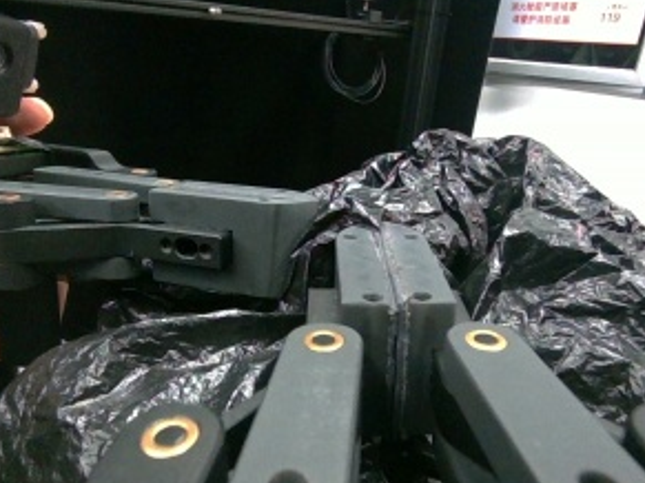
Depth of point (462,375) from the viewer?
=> 0.066 m
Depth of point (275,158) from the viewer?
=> 1.564 m
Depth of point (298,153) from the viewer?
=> 1.604 m
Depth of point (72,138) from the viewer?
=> 1.214 m
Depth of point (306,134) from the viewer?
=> 1.590 m
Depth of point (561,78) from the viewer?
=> 1.464 m
